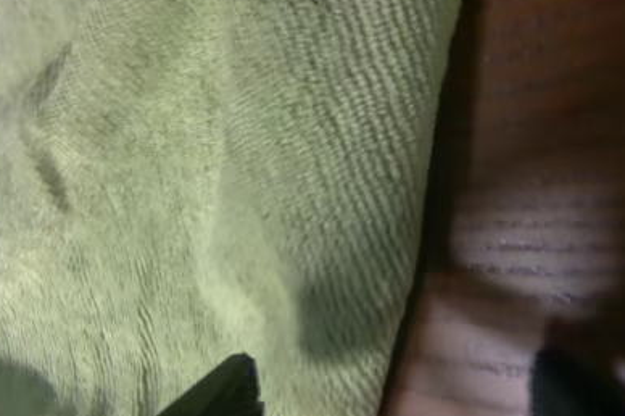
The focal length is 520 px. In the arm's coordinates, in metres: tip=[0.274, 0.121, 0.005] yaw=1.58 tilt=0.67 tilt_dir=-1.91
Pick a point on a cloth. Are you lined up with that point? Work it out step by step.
Cloth: pixel (158, 220)
Where the gripper would land if it went straight down: (433, 354)
Gap right in the picture ≈ -0.085 m
Gap up in the picture ≈ 0.018 m
Picture right, in the arm's axes = (cos(yaw), sin(yaw)) = (cos(1.58), sin(1.58)) = (-0.009, 1.000)
Picture up, in the arm's axes = (-sin(yaw), cos(yaw)) = (-1.000, -0.009)
Move = gap right × picture right + gap up × picture up = -0.085 × (-0.009, 1.000) + 0.018 × (-1.000, -0.009) = (-0.017, -0.085) m
Goal = tip + move = (0.274, 0.121) + (-0.017, -0.085) = (0.257, 0.036) m
Distance to move = √((-0.017)² + (-0.085)²) = 0.087 m
Lined up (within 0.02 m)? 0.087 ≥ 0.02, so no
